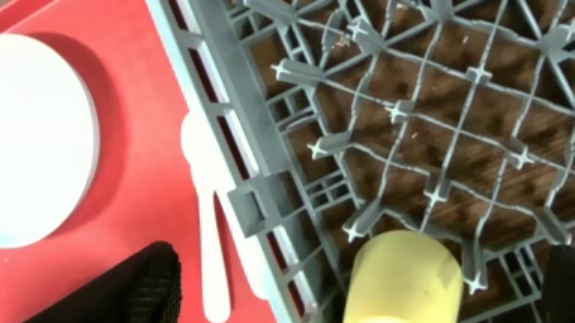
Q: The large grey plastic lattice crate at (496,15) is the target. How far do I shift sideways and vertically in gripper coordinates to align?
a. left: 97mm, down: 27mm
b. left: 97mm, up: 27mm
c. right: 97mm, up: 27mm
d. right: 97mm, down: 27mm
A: d
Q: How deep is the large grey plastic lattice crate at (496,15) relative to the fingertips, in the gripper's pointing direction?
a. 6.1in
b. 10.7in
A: b
